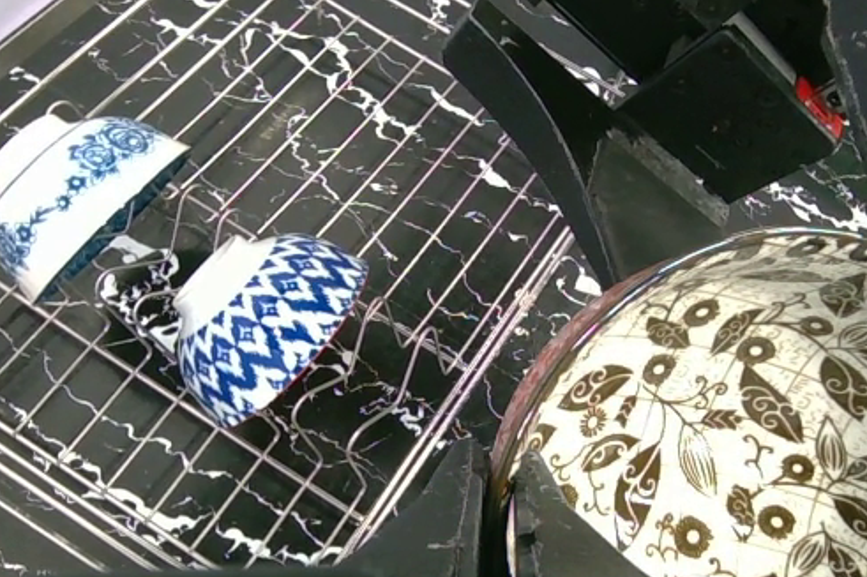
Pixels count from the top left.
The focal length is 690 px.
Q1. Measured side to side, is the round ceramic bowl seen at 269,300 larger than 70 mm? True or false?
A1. True.

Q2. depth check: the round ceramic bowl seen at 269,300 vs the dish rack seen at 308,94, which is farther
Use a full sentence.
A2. In this photo, of the round ceramic bowl seen at 269,300 and the dish rack seen at 308,94, the more distant one is the dish rack.

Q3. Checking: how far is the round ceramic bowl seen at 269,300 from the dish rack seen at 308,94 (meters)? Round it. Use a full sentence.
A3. The dish rack seen at 308,94 lies at a distance from the round ceramic bowl seen at 269,300 of about 0.26 m.

